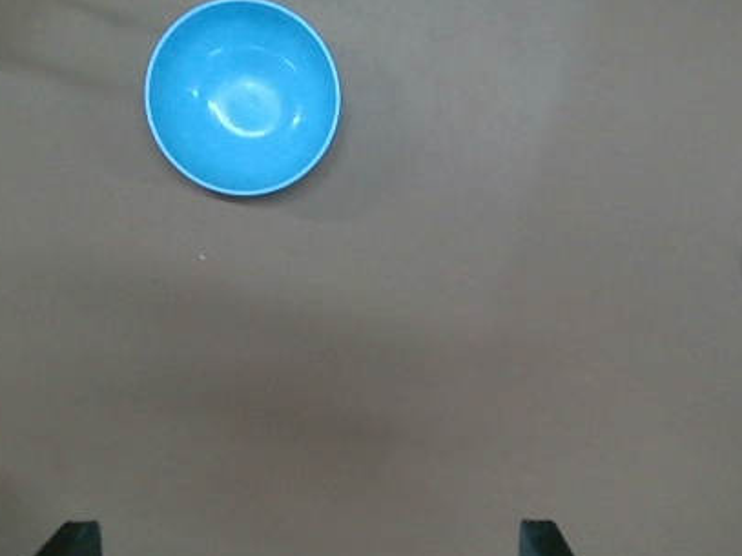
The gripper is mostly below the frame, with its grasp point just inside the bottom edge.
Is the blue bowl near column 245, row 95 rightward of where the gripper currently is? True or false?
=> False.
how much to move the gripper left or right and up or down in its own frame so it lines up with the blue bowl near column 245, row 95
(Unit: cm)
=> 7.4 left / 15.8 up
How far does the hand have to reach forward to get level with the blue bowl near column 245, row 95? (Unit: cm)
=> 37.3
